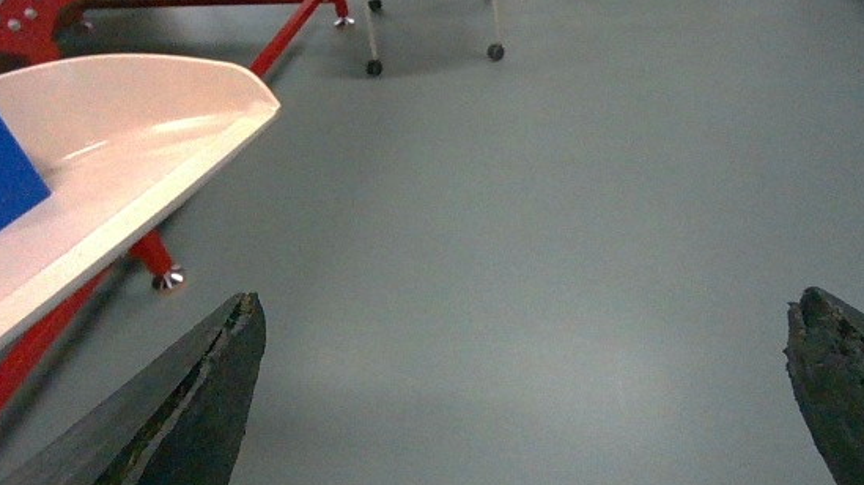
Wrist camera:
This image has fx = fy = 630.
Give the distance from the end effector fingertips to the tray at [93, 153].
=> 35.1cm
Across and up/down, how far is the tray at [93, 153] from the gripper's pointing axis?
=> left: 22.9cm; down: 11.6cm
